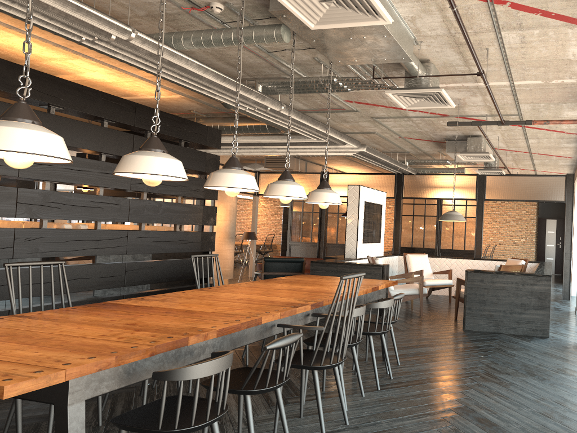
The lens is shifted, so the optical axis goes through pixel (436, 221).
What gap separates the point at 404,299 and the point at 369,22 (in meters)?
4.97

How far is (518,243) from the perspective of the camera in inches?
599

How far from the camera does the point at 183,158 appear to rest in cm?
642

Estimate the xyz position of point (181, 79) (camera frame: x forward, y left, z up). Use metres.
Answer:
(4.70, 2.57, 1.42)

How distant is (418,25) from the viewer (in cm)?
404

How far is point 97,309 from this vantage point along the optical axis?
2.74m

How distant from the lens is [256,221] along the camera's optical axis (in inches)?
478

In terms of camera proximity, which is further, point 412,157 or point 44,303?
point 412,157

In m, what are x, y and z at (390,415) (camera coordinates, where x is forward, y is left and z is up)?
(3.36, 0.33, -1.39)

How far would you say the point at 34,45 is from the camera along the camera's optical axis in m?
4.90

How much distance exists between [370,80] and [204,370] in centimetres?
372

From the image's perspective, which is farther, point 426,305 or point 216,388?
point 426,305

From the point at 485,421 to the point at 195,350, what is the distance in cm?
201

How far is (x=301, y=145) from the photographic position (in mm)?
7896

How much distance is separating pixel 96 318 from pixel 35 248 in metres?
3.05

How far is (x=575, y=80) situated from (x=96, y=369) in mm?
5011

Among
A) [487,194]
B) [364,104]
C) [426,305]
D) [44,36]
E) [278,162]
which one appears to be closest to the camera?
[44,36]

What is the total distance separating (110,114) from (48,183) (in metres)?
1.01

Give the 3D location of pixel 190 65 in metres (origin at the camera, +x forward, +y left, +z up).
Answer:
(4.18, 2.21, 1.39)

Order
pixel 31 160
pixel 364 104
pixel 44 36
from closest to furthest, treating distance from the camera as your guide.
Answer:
pixel 31 160, pixel 44 36, pixel 364 104

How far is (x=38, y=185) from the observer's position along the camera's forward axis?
550 inches

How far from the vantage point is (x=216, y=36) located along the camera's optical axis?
3.93m

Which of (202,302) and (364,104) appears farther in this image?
(364,104)
